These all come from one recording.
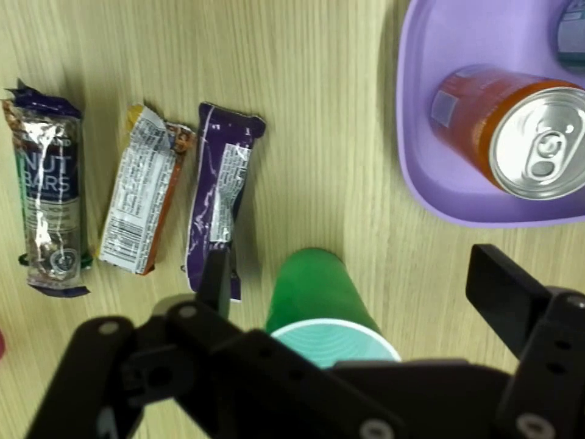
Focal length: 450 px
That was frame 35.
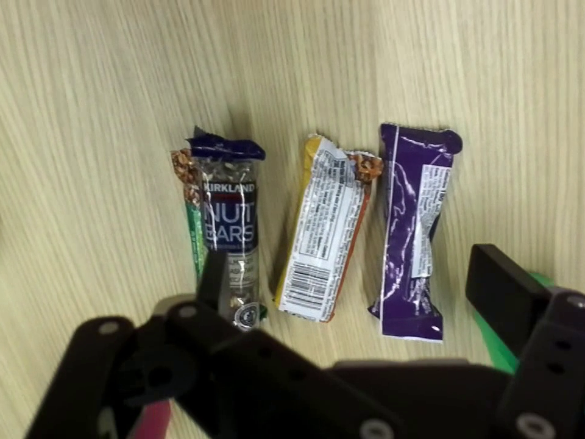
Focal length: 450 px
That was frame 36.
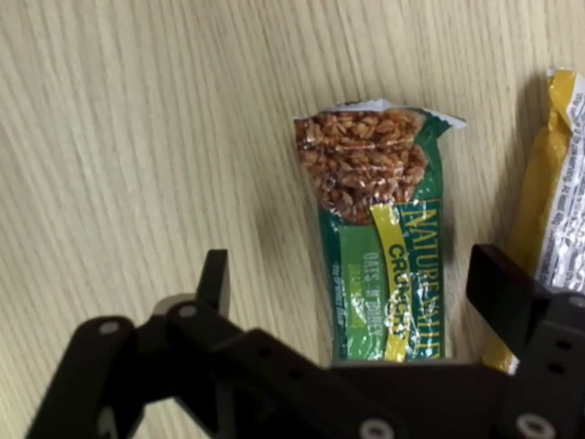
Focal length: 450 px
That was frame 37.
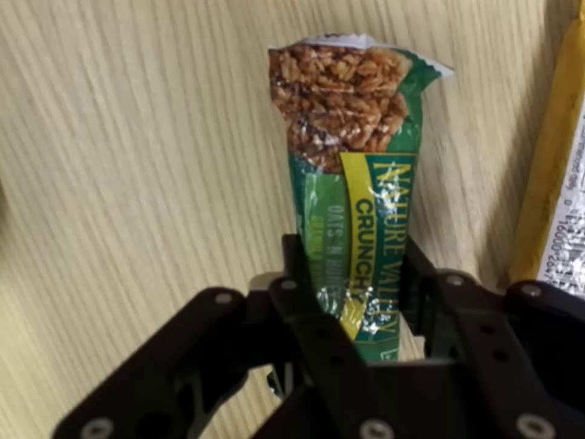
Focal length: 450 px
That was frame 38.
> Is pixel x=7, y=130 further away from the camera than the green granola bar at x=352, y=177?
yep
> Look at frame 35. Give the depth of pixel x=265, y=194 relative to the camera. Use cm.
33.6 cm
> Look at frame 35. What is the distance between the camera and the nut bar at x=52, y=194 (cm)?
29.7 cm
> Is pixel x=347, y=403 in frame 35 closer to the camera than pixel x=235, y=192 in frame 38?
yep
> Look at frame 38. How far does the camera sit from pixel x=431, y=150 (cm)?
17.4 cm
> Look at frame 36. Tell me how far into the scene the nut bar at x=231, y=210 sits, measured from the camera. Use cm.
26.7 cm
